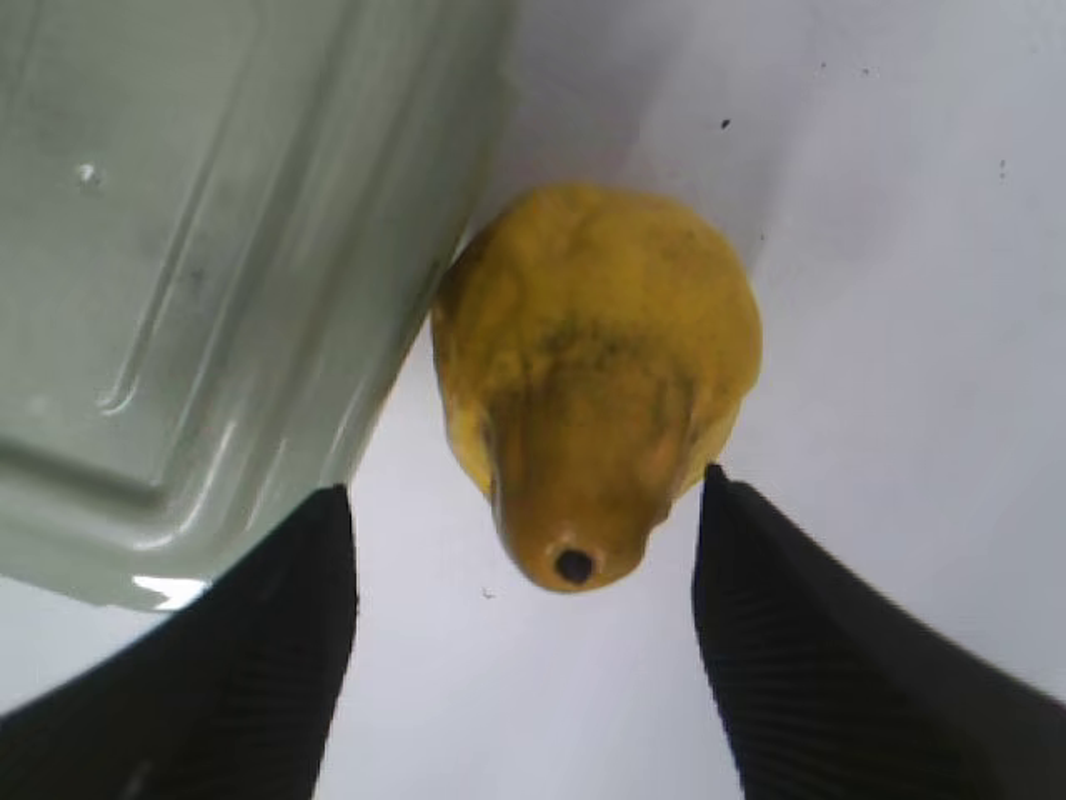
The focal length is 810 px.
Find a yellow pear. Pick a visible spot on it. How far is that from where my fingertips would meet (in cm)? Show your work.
Where the fingertips would meet: pixel (528, 541), depth ≈ 12.1 cm
Yellow pear: pixel (597, 334), depth ≈ 14.5 cm
Ahead = object depth - fingertip depth = 14.5 - 12.1 = 2.4 cm
Right of the fingertips ≈ 1.2 cm
Down from the fingertips ≈ -3.2 cm
Straight-line distance = √(ahead² + right² + down²) = √(2.4² + 1.2² + (-3.2)²) = 4.2 cm
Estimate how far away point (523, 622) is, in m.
0.228
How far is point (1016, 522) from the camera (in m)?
0.235
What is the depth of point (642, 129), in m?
0.198
